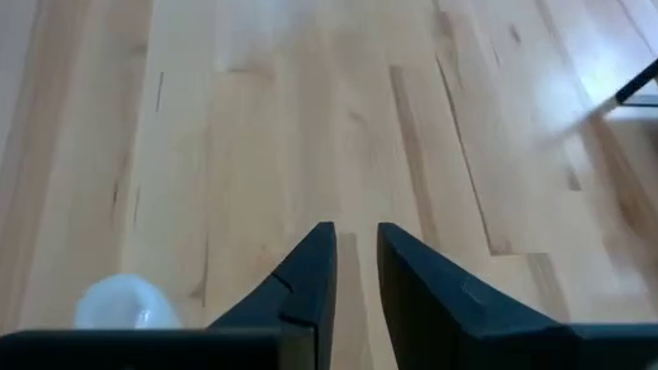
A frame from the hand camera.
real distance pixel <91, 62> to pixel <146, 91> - 4.4 cm
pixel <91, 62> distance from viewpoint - 27.5 cm
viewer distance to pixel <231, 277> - 23.2 cm
